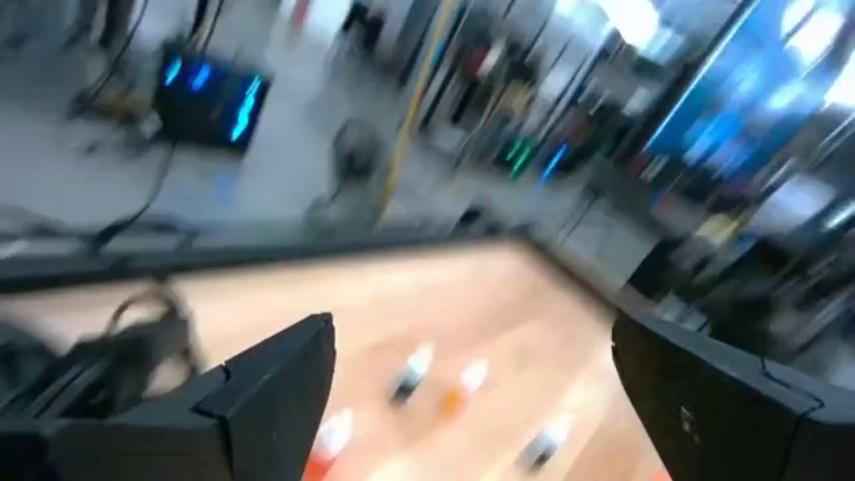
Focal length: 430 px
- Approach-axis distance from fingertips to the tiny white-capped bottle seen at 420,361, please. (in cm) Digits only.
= 19.4
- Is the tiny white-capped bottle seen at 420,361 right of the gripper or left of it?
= left
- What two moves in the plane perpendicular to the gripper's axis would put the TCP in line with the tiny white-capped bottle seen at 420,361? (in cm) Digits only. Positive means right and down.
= (-2.0, 14.8)
